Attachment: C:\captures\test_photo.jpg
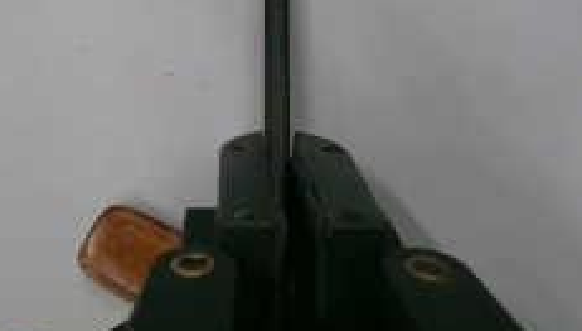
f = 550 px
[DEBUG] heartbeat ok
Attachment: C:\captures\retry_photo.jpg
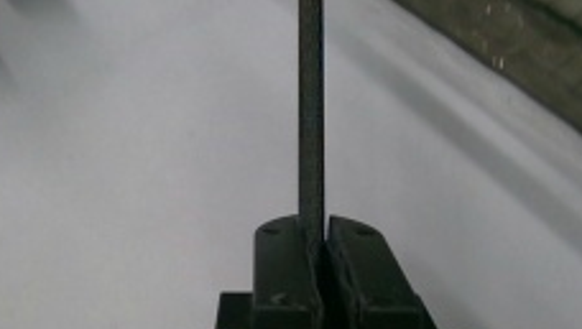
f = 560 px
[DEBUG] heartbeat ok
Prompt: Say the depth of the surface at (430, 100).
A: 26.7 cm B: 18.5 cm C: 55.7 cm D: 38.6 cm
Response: B

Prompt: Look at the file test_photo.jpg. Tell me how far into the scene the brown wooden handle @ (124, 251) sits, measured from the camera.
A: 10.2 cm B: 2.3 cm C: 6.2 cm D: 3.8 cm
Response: A

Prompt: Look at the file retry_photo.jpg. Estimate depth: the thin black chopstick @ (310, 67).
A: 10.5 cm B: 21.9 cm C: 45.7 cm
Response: A

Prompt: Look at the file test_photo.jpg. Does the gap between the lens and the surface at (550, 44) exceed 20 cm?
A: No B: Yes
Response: A

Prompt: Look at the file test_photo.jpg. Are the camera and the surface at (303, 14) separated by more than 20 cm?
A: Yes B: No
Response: B

